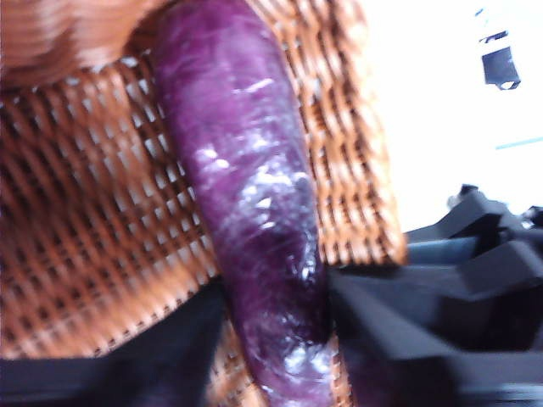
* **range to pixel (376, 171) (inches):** 6.5
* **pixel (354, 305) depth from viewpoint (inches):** 3.8
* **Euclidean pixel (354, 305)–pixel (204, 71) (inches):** 2.7
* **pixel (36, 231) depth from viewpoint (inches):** 5.4
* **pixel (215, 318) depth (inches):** 3.7
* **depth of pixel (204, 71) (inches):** 3.8
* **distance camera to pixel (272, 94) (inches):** 3.9
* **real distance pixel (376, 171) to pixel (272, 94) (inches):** 3.2
